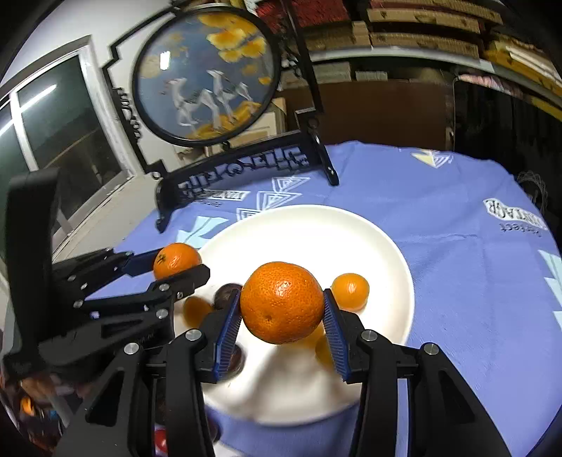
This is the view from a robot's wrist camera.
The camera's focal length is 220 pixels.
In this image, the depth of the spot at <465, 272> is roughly 178 mm.
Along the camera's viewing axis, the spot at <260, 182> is 455 mm out.
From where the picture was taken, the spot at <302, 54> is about 283 mm away.
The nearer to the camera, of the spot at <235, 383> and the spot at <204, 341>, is the spot at <204, 341>.
